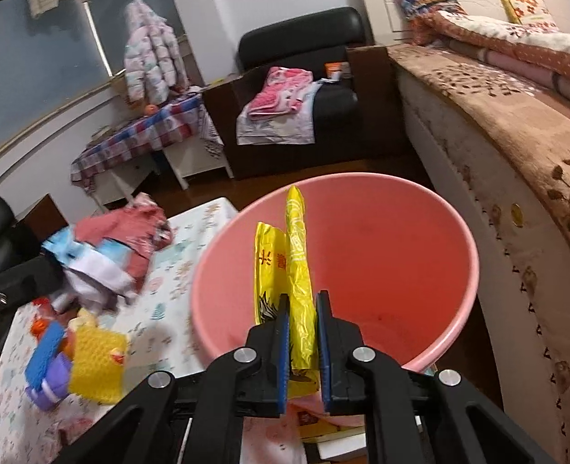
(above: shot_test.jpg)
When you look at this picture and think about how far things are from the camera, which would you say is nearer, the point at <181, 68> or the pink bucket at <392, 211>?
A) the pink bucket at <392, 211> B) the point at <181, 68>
A)
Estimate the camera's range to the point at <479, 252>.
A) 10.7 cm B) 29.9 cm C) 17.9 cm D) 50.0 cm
D)
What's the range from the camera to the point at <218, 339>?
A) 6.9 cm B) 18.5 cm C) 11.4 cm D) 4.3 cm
B)
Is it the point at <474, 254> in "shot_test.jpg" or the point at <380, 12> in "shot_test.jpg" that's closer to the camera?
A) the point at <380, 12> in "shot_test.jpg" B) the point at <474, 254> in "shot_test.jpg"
B)
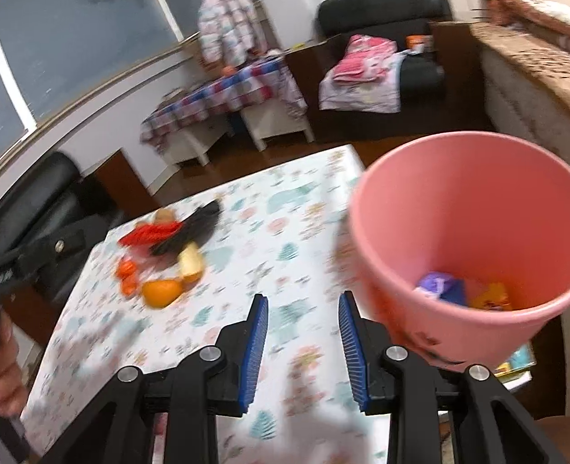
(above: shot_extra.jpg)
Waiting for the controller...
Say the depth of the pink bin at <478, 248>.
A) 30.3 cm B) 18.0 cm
A)
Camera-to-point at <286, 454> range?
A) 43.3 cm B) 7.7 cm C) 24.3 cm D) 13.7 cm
D)
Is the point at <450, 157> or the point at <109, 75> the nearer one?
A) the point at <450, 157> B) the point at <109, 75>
A)
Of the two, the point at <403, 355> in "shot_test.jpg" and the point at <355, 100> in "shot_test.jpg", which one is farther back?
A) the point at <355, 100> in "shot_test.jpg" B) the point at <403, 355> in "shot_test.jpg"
A)
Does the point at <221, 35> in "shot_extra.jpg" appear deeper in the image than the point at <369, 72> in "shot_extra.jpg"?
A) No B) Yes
B)
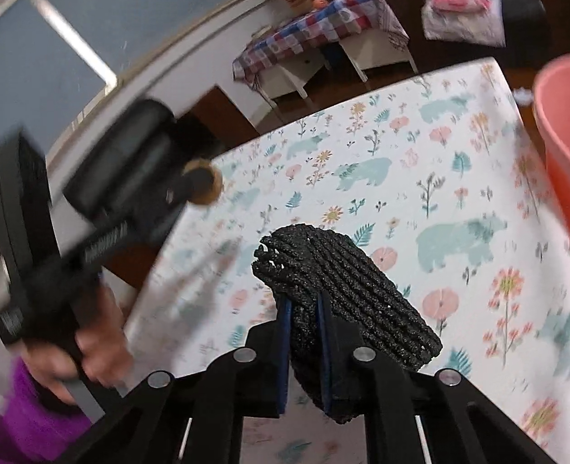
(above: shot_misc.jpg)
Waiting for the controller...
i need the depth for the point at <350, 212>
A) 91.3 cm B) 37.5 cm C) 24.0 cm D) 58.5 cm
C)
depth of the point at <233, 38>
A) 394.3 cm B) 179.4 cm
B)
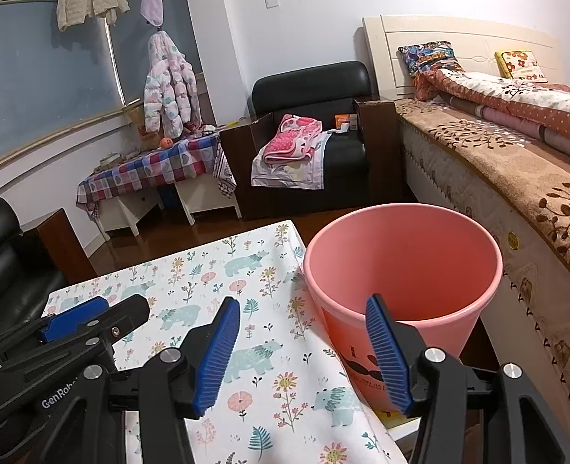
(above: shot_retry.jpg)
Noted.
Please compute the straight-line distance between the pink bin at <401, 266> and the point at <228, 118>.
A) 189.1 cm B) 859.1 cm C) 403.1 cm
A)
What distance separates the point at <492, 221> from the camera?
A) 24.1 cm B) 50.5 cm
B)
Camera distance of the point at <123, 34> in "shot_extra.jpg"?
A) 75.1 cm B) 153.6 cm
B)
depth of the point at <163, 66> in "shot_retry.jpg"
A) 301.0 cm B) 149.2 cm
B)
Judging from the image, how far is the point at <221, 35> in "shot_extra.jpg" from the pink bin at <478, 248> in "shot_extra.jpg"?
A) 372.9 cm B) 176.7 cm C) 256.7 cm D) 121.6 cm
B)
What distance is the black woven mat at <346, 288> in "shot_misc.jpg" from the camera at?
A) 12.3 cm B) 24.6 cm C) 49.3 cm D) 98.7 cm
A)
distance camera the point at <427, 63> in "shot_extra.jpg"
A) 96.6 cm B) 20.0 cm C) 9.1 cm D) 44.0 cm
A)
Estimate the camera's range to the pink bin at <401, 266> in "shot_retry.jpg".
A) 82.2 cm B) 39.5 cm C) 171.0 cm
B)
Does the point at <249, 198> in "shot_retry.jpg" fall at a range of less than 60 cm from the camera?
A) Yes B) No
B)
